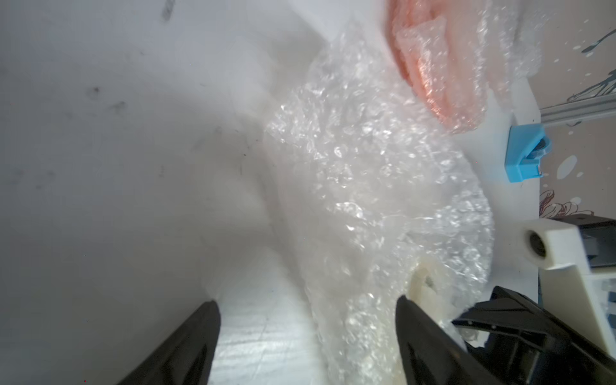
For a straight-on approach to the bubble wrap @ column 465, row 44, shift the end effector 12.1 cm right and 10.6 cm up.
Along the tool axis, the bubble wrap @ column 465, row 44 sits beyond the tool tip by 13.0 cm.
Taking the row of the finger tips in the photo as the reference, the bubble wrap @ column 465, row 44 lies above it.
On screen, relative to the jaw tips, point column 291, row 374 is lower.
